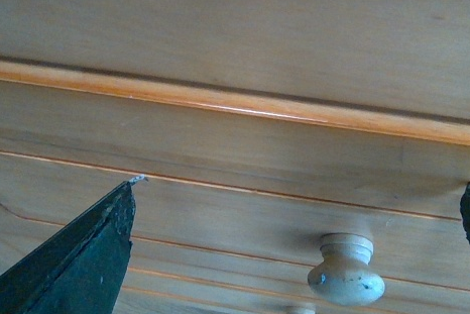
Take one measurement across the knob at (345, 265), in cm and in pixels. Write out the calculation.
Real size ≈ 2.2 cm
Endpoints: (345, 233), (345, 305)
Size in pixels = 305 − 233 = 72 px
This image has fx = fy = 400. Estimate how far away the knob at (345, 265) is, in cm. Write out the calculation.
Distance from the camera = focal length × real size / size in pixels = 400 × 2.2 / 72 = 12.2 cm
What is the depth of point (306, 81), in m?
0.078
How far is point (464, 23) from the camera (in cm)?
6.1
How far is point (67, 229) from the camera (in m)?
0.079
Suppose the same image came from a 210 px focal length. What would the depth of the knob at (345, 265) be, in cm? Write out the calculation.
Distance from the camera = focal length × real size / size in pixels = 210 × 2.2 / 72 = 6.4 cm
